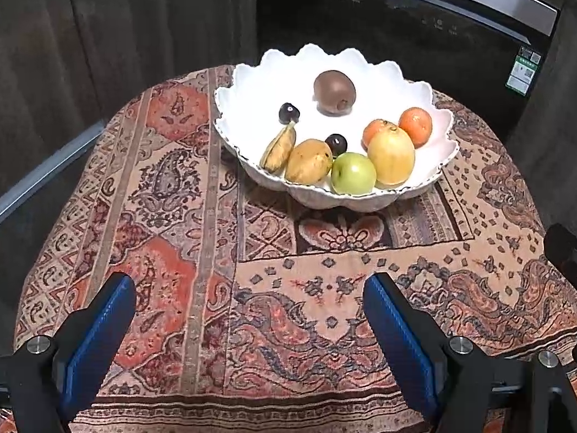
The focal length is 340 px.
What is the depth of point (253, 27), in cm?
72.7
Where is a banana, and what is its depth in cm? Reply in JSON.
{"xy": [278, 147], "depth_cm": 35.7}
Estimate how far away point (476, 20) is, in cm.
42.6
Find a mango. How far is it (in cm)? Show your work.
Position in the image: (308, 161)
Edges: (288, 157), (331, 168)
Size in pixels = sqrt((331 - 288)^2 + (168 - 157)^2) = 44 px
True size ≈ 4.5 cm
Distance from the camera = focal length * true size / size in pixels = 340 * 4.5 / 44 = 34.8 cm
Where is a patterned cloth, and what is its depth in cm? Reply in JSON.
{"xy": [198, 252], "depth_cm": 31.5}
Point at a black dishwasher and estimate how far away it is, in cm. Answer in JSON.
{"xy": [391, 32], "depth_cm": 54.7}
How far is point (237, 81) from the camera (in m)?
0.416
